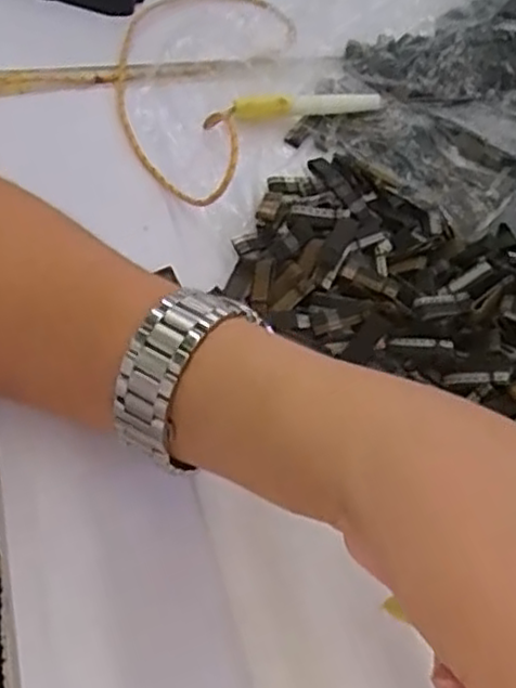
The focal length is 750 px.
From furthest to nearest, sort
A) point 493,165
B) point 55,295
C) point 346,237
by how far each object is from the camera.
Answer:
point 493,165 > point 346,237 > point 55,295

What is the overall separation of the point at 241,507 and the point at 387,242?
17.0 centimetres

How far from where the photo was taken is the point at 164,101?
417 mm

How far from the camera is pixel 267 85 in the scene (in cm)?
44.0

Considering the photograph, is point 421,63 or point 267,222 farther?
point 421,63

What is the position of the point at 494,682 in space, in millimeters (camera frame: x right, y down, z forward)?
(53, 76, 178)

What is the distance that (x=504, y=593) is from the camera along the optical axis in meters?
0.182

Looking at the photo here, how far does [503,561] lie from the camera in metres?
0.185

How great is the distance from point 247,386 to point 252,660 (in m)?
0.110

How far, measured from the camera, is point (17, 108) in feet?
1.326

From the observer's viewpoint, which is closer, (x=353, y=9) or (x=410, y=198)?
(x=410, y=198)

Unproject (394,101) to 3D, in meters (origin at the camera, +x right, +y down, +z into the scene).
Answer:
(0.076, -0.137, 0.421)

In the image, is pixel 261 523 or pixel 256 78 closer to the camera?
pixel 261 523

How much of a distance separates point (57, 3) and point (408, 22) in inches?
8.55

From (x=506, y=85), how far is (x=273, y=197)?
15.1 cm

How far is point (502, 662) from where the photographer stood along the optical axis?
178 millimetres

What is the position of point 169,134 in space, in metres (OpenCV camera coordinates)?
(-0.049, -0.115, 0.405)

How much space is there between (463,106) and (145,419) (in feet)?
0.927

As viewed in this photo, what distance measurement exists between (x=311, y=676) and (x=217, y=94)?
0.307 m

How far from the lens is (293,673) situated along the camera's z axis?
0.275 m

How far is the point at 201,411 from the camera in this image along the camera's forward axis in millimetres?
236

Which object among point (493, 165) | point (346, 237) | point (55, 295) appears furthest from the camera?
point (493, 165)

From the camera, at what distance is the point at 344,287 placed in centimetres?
35.3
